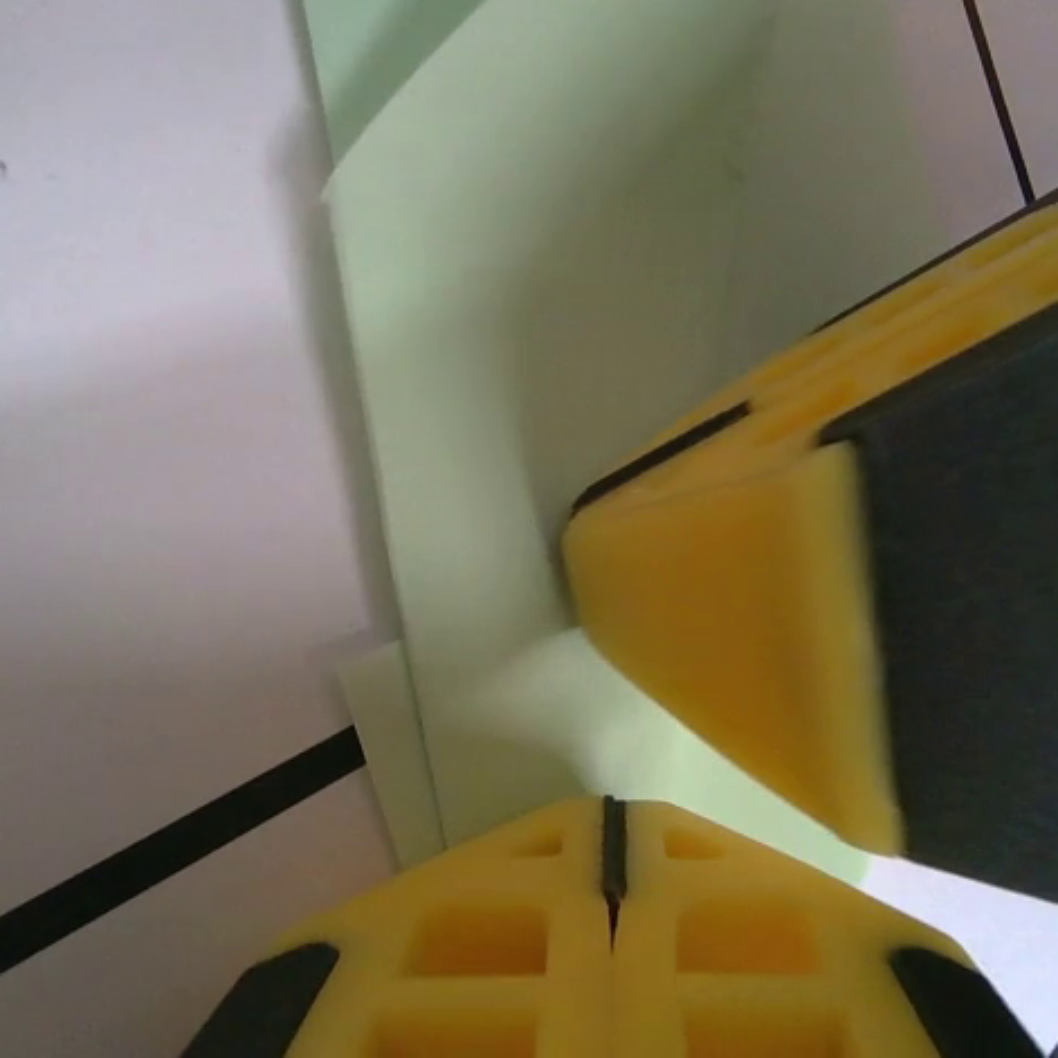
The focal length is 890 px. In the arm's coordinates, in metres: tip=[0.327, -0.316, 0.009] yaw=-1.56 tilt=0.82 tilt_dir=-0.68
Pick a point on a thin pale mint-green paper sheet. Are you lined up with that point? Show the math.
Thin pale mint-green paper sheet: at (537, 203)
Where the gripper would land if lowered vertically: (589, 840)
Gap right in the picture: about -0.007 m
Gap up in the picture: about 0.071 m
Picture right, in the arm's axes = (cos(yaw), sin(yaw)) = (cos(-1.56), sin(-1.56)) = (0.011, -1.000)
Picture up, in the arm's axes = (-sin(yaw), cos(yaw)) = (1.000, 0.011)
Move = gap right * picture right + gap up * picture up = -0.007 * (0.011, -1.000) + 0.071 * (1.000, 0.011) = (0.071, 0.008) m
Target = tip + move = (0.327, -0.316) + (0.071, 0.008) = (0.398, -0.308) m
Length of the move = sqrt(0.071^2 + 0.008^2) = 0.071 m
Lined up (within 0.02 m)? 0.071 >= 0.02, so no
